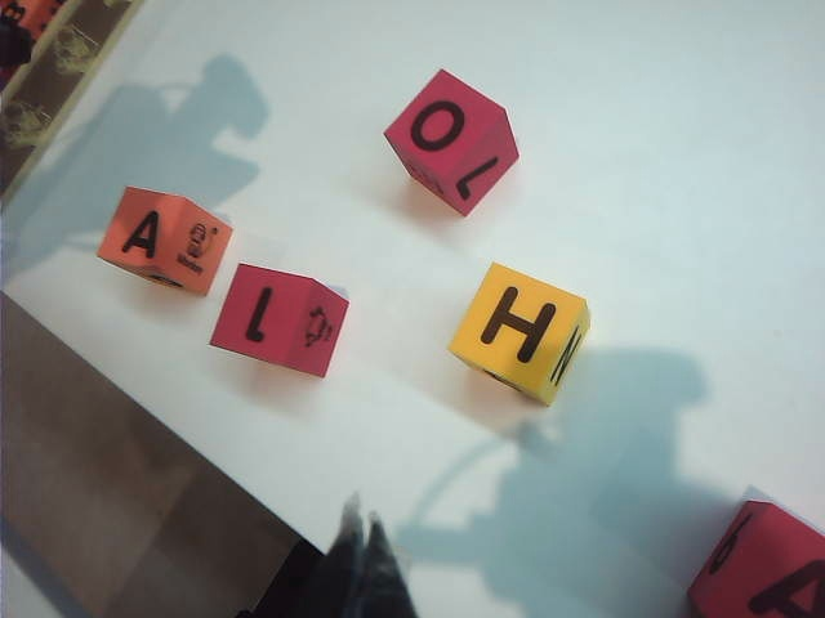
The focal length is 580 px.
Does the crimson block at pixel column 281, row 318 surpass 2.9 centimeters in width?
Yes.
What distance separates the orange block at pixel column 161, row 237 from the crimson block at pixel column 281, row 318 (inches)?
roughly 4.2 inches
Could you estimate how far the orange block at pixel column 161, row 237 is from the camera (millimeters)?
That's 364 millimeters.
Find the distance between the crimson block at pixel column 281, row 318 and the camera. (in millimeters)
Somewhere near 321 millimeters.
